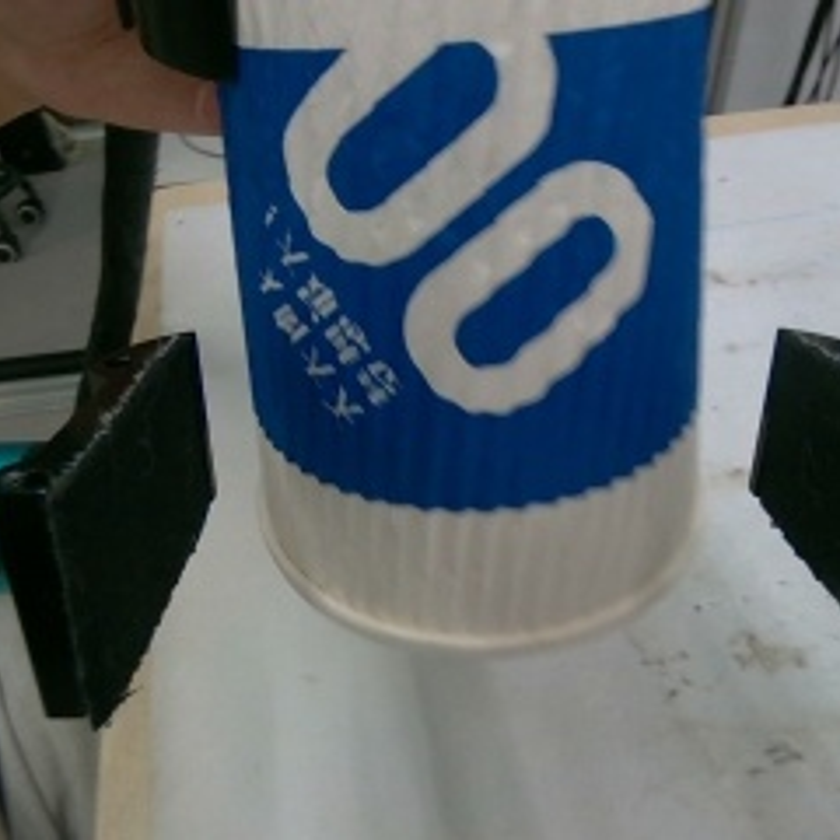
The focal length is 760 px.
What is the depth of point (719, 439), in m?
0.296
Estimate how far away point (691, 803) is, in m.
0.190
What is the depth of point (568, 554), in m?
0.100
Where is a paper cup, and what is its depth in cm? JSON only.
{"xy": [463, 131], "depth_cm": 8.0}
